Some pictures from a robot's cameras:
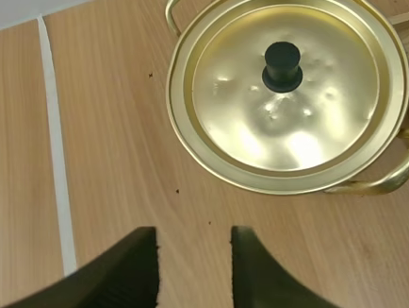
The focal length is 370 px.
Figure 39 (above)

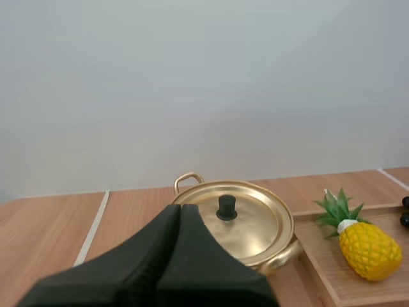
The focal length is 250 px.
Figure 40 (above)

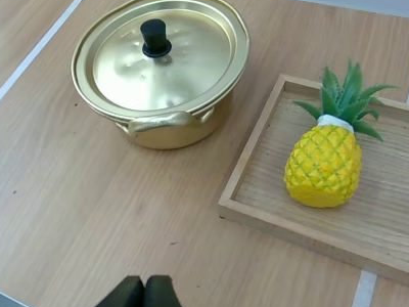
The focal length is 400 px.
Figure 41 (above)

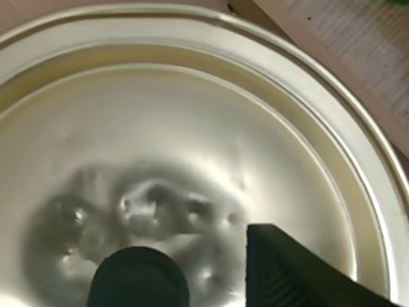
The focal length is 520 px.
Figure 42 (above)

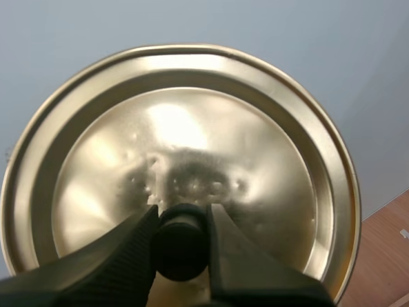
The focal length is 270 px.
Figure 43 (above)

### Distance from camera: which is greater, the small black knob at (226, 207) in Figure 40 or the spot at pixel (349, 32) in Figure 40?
The spot at pixel (349, 32) in Figure 40

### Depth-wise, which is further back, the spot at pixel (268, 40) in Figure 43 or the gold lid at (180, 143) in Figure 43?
The spot at pixel (268, 40) in Figure 43

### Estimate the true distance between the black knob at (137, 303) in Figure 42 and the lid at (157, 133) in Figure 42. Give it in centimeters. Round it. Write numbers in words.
Five centimetres

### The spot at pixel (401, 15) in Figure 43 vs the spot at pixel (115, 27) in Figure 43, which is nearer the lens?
The spot at pixel (115, 27) in Figure 43

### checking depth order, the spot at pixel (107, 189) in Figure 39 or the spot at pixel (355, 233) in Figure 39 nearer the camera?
The spot at pixel (355, 233) in Figure 39

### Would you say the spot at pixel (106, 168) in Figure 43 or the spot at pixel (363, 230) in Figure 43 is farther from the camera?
The spot at pixel (363, 230) in Figure 43

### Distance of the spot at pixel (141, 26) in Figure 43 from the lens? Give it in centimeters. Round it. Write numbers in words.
Twenty-five centimetres

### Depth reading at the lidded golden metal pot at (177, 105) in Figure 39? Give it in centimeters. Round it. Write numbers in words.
Twenty-seven centimetres

